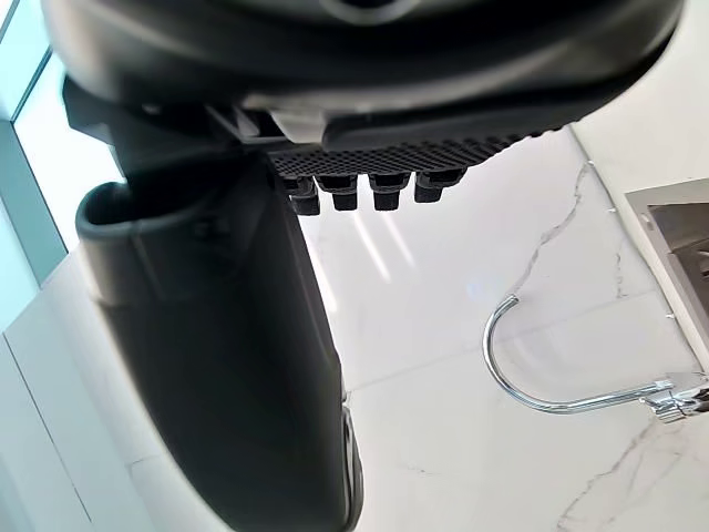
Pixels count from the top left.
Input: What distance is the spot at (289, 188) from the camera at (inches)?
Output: 4.2
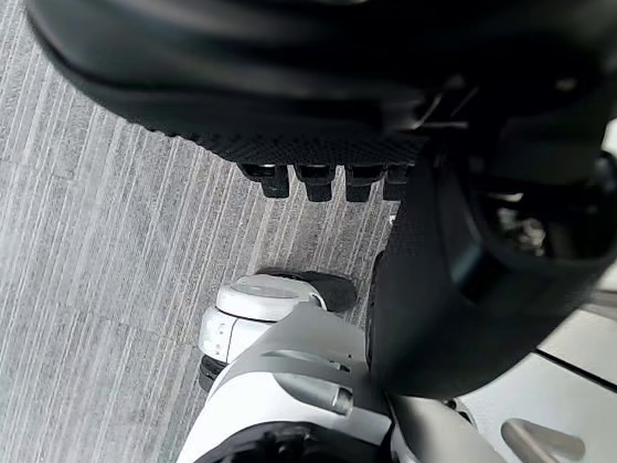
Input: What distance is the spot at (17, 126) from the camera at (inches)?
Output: 26.9
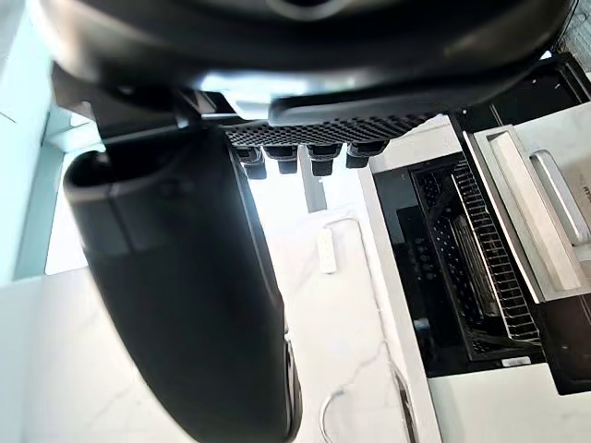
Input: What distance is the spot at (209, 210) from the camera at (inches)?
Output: 2.0
